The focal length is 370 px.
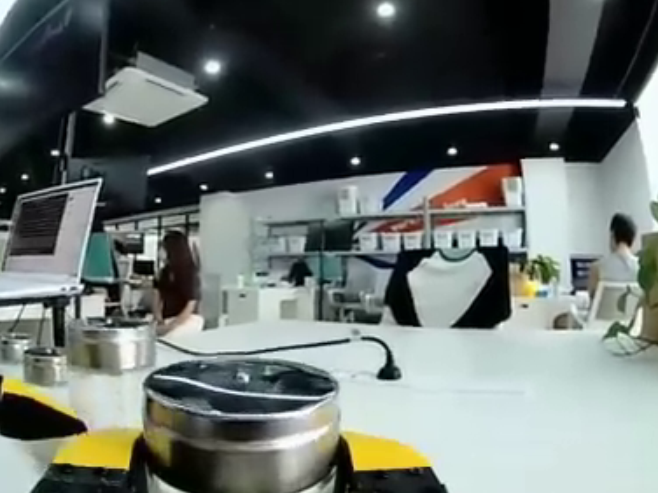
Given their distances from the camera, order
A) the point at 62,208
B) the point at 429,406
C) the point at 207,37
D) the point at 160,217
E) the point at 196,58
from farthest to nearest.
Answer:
the point at 160,217 > the point at 196,58 > the point at 207,37 > the point at 62,208 > the point at 429,406

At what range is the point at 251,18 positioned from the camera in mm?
2579

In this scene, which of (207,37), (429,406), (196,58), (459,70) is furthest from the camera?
(459,70)

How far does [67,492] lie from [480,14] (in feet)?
11.042

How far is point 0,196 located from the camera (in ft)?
13.978

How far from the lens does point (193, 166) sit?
17.709ft

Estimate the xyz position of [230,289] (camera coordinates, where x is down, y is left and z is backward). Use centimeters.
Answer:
(42.4, 97.2, -354.7)

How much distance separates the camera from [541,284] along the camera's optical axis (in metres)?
2.702

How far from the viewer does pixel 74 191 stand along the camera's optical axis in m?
0.693

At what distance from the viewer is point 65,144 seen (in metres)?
0.739

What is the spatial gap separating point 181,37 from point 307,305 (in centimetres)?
315.7

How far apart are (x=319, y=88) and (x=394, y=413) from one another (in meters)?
3.893

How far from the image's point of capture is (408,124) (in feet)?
15.731

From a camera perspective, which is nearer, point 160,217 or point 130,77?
point 130,77

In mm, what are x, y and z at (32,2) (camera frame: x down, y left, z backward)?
(-1966, 2049, -1658)

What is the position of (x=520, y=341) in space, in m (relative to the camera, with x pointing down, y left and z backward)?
(0.213, -0.476, -0.791)

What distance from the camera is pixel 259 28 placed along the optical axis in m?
2.718

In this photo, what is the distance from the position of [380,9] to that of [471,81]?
1.899m

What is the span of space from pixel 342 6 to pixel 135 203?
2168 mm

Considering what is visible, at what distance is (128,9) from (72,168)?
1.559 m

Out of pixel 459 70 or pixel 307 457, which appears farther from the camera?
pixel 459 70

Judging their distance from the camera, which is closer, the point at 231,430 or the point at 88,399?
the point at 231,430

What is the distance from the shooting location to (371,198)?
18.455ft
